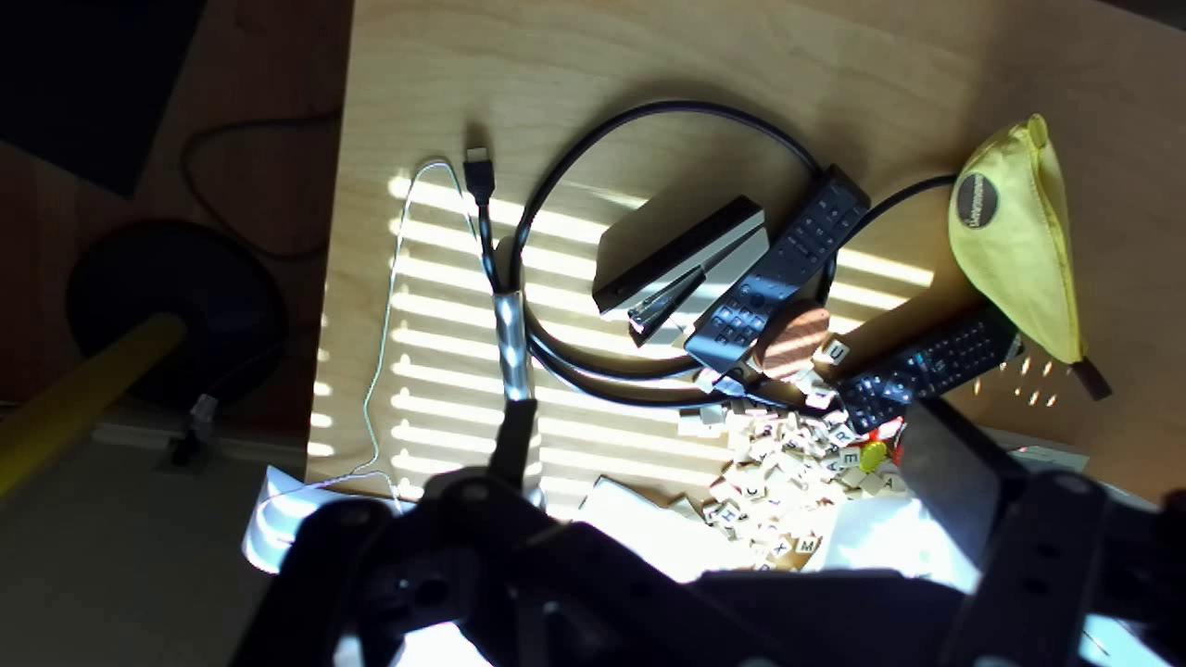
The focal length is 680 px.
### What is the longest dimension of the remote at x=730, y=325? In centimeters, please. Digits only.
17.6

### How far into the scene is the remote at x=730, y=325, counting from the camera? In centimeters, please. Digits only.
53.5

